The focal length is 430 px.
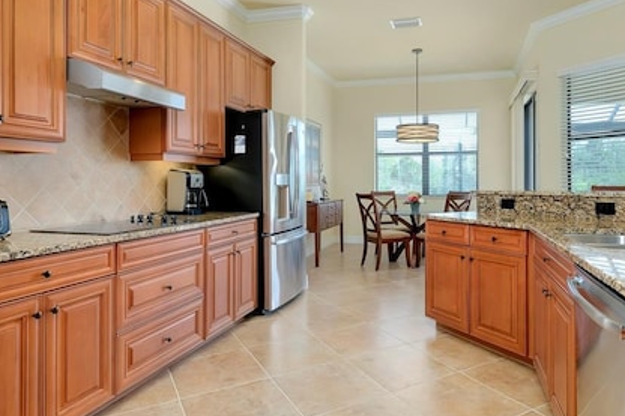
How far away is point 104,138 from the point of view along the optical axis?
2.91 m

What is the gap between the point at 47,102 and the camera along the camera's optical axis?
216 cm

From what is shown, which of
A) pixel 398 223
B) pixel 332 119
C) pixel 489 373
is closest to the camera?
pixel 489 373

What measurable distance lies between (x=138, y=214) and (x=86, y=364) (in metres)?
1.30

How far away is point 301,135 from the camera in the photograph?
13.3ft

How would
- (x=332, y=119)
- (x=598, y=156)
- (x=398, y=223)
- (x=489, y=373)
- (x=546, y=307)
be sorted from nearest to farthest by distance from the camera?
1. (x=546, y=307)
2. (x=489, y=373)
3. (x=598, y=156)
4. (x=398, y=223)
5. (x=332, y=119)

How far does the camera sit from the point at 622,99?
3.88 m

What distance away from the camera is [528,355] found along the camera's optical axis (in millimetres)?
2506

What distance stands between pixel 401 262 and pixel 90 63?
181 inches

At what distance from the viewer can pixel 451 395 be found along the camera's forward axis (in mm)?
2291

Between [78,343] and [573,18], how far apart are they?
507 cm

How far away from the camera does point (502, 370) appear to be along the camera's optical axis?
256 centimetres

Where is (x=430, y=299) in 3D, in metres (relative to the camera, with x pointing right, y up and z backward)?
(0.93, -0.71, -3.28)

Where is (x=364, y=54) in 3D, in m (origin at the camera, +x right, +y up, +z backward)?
(0.75, 2.17, -5.94)

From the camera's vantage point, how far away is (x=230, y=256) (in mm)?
3279

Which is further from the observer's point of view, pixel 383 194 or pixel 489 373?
pixel 383 194

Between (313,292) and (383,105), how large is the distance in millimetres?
4229

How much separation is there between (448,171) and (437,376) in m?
5.21

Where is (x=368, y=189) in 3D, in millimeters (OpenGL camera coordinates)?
(1040, 332, -7621)

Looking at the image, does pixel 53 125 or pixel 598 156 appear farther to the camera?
pixel 598 156

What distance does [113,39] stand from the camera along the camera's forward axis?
2.54 meters

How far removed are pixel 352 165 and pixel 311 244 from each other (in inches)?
71.8
